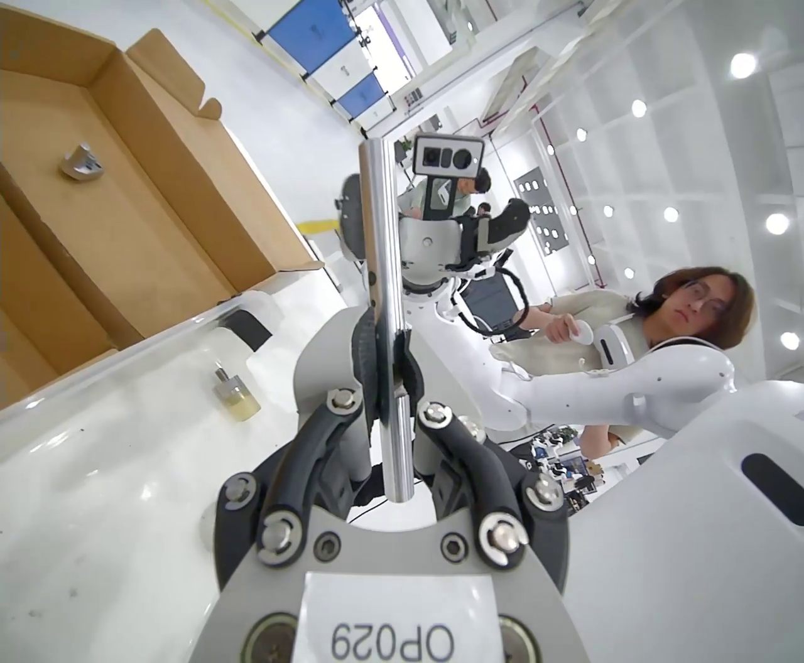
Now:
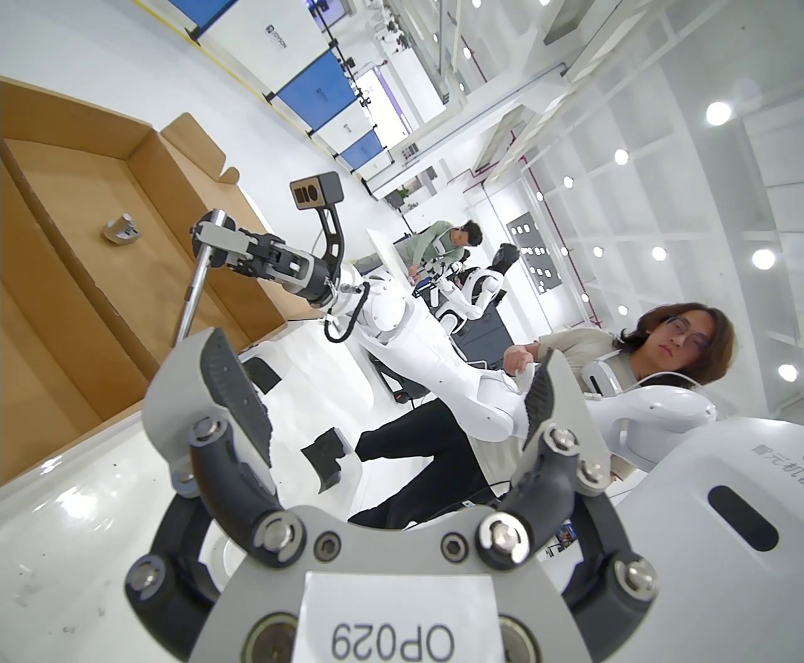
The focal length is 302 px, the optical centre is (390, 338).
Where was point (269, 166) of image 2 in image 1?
[261, 113]
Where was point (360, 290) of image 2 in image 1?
moved
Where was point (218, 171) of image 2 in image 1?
[197, 103]
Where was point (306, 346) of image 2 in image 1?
[302, 299]
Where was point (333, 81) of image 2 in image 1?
[329, 18]
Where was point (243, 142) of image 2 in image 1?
[232, 86]
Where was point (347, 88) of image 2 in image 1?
[345, 26]
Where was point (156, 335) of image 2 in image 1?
[122, 282]
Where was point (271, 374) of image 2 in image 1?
[259, 329]
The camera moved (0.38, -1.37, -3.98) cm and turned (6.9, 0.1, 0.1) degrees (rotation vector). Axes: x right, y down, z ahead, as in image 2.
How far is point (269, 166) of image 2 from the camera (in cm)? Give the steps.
Same point in image 1: (261, 113)
Lens distortion: too large to triangulate
Depth ≈ 271.2 cm
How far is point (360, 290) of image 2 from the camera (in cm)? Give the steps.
Same point in image 1: it moved, so can't triangulate
Depth ≈ 41.4 cm
